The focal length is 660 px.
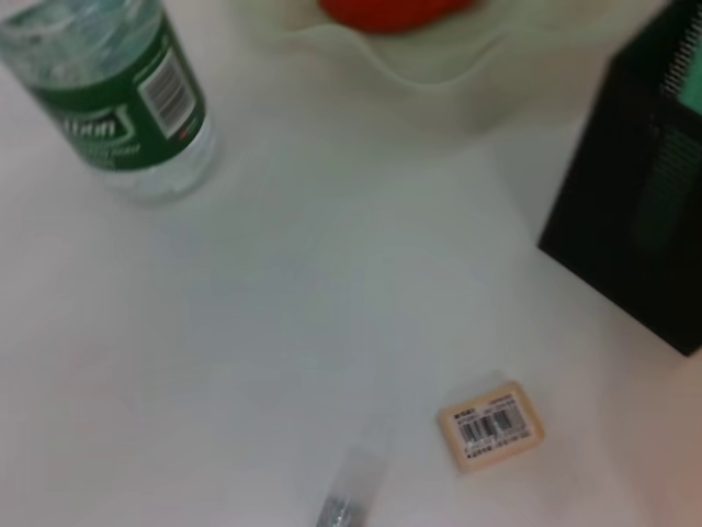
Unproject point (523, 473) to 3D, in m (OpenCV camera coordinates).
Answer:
(0.059, 0.074, 0.238)

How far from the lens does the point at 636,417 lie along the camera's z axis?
24.5 cm

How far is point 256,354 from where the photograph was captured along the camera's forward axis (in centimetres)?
26.3

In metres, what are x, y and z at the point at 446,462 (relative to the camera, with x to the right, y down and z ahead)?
(0.032, 0.072, 0.241)

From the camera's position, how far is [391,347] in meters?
0.26

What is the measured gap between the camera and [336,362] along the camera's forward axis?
0.851 feet

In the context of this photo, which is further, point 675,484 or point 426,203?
point 426,203

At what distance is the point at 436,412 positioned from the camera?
249mm

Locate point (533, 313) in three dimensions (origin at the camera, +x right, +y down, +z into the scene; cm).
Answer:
(6.9, 1.9, 26.4)

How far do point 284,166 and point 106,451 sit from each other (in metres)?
0.14

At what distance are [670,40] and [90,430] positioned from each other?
0.783 feet

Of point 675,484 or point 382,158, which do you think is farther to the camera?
point 382,158

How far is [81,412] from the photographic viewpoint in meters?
0.26

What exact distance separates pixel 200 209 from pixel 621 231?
17.3 cm

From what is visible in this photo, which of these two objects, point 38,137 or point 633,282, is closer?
point 633,282

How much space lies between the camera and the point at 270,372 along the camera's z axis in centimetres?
25.9

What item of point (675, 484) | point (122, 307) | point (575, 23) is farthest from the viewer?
point (575, 23)

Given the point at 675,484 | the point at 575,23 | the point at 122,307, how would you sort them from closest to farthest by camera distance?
the point at 675,484, the point at 122,307, the point at 575,23

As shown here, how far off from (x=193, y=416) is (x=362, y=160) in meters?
0.13

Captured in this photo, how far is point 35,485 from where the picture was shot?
245 millimetres

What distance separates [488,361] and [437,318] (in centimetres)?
2.6

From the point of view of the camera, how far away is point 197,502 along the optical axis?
0.24m

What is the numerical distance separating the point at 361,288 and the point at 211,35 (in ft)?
0.52
